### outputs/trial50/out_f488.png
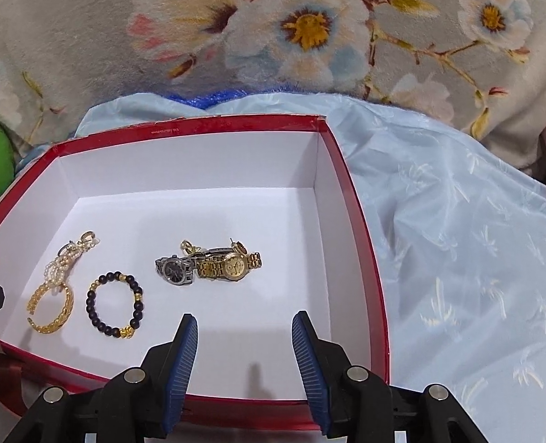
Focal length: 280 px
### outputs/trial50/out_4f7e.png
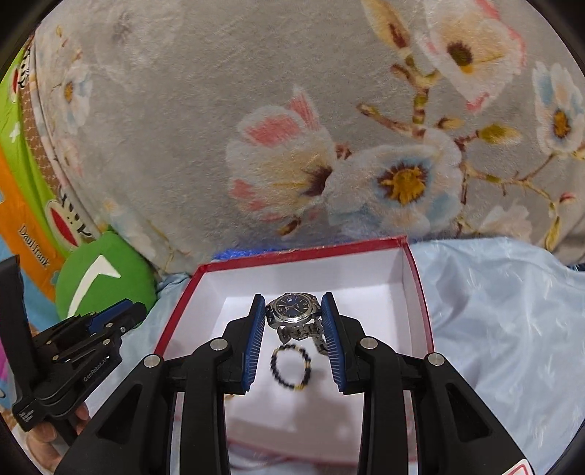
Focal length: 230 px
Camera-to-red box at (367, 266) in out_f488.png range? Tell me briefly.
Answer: Looks like 14.4 centimeters.
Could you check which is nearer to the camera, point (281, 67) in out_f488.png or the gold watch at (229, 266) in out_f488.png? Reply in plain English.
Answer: The gold watch at (229, 266) in out_f488.png, by the look of it.
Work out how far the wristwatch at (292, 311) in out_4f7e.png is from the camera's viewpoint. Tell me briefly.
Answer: 12.1 centimeters or so.
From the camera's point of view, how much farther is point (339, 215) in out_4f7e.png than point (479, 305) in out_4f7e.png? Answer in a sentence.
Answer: It's 13.7 centimeters deeper.
